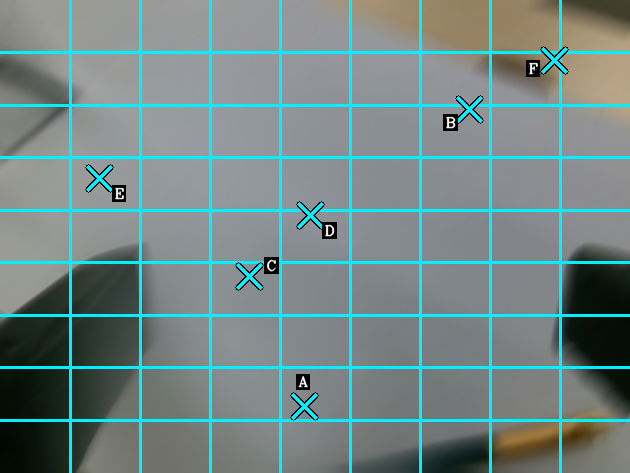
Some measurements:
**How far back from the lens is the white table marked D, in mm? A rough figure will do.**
182

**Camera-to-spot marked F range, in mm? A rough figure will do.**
254

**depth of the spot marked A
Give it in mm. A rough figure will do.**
146

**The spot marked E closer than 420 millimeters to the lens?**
yes

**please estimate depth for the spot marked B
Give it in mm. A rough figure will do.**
209

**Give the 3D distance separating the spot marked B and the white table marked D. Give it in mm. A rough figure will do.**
98

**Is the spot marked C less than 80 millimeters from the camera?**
no

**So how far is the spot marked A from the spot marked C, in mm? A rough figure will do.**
53

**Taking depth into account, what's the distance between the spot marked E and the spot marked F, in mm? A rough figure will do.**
260

